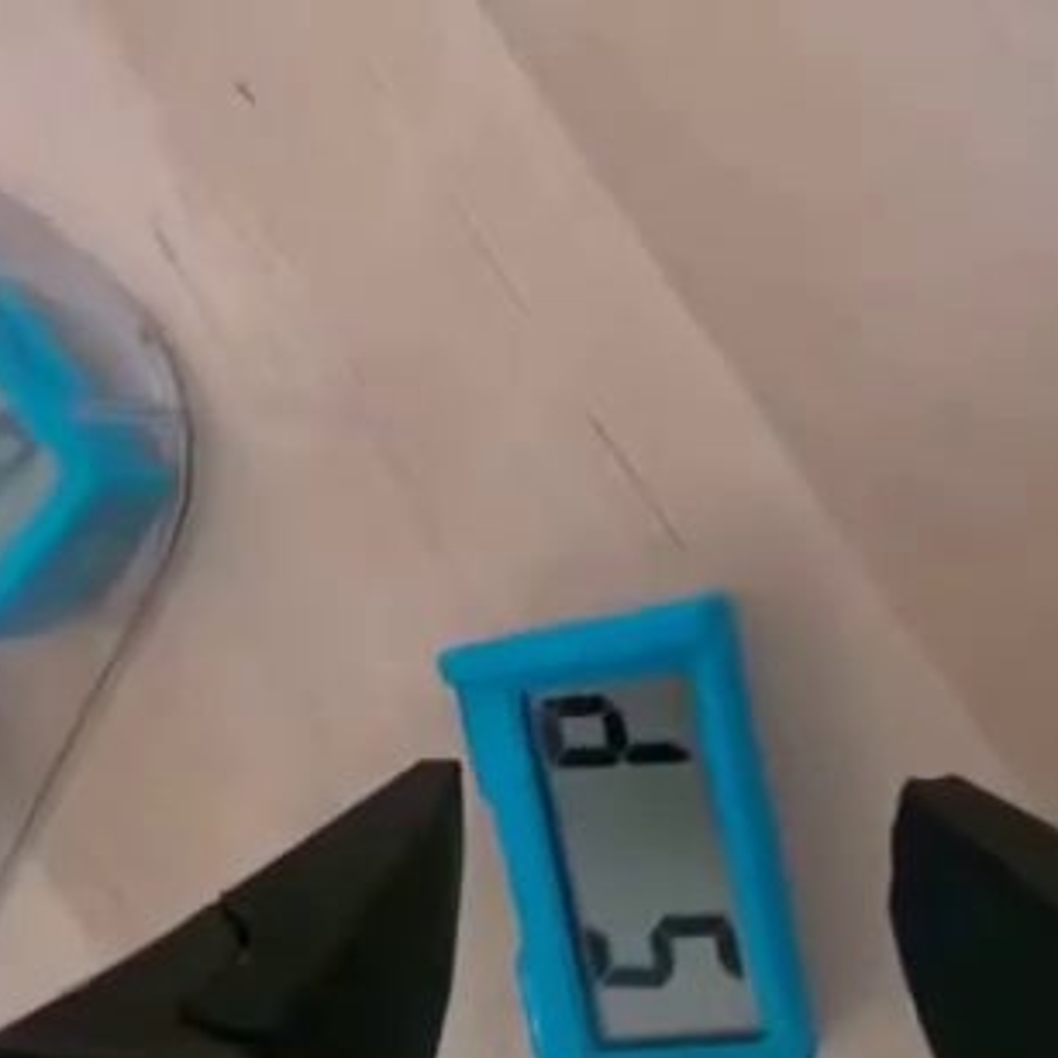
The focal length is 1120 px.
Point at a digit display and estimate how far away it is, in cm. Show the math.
Location: (611, 728)
Edges: (605, 682), (679, 1040)
Apparent size = √((679 - 605)² + (1040 - 682)²) = 366 px
Actual size ≈ 4.5 cm
Distance from the camera = focal length · actual size / apparent size = 1120 · 4.5 / 366 = 13.8 cm
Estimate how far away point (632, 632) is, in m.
0.132
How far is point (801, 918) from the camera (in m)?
0.143
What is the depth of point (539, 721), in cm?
13.9
